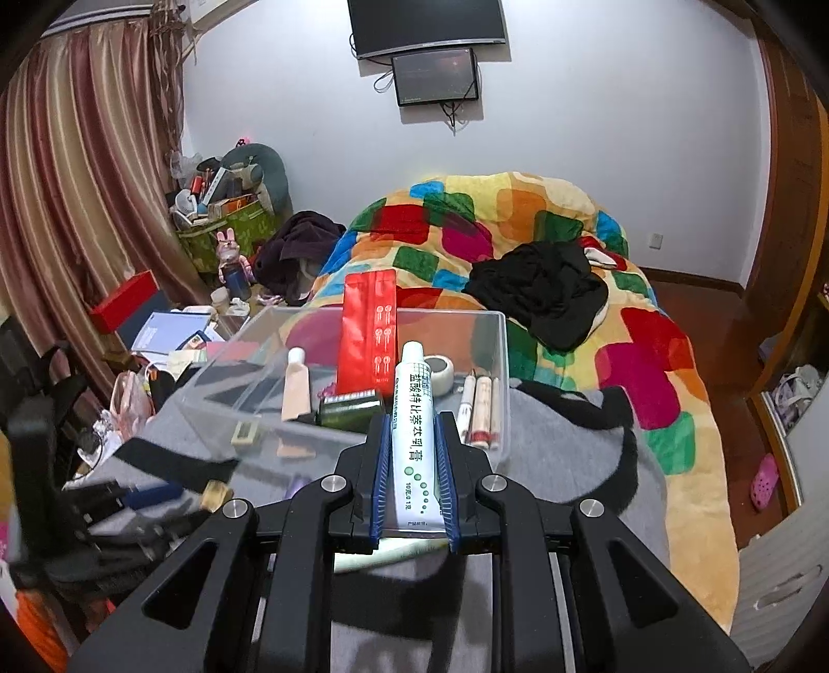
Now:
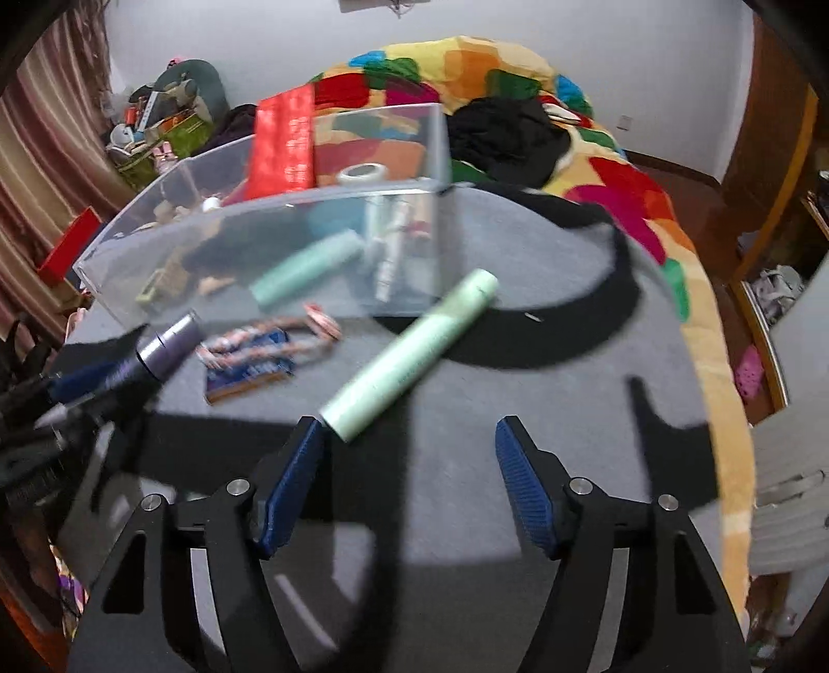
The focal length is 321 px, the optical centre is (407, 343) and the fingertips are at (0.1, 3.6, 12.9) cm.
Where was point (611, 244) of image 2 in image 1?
[622, 445]
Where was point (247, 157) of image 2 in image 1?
[334, 325]
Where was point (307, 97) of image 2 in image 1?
[389, 282]
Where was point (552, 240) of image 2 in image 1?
[576, 444]
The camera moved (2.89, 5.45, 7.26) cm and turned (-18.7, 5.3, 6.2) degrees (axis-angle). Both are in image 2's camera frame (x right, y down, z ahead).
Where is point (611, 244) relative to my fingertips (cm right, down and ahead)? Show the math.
Match in image 1: (622, 445)
Lens distortion: too large to triangulate
Depth: about 17.1 cm
Right of the camera: about 13.3 cm
Down from the camera: about -6.5 cm
Offset = (right, down, depth) - fingertips = (13.3, -6.5, 17.1) - (0.1, 3.6, 12.9) = (13.2, -10.1, 4.2) cm
Would the fingertips close on that exact spot? no
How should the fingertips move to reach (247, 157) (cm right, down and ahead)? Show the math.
Match in image 1: (334, 325)
Lens distortion: too large to triangulate
Depth: about 22.3 cm
Right of the camera: about -14.2 cm
Down from the camera: about -16.6 cm
Offset = (right, down, depth) - fingertips = (-14.2, -16.6, 22.3) - (0.1, 3.6, 12.9) = (-14.3, -20.2, 9.4) cm
Would the fingertips close on that exact spot? no
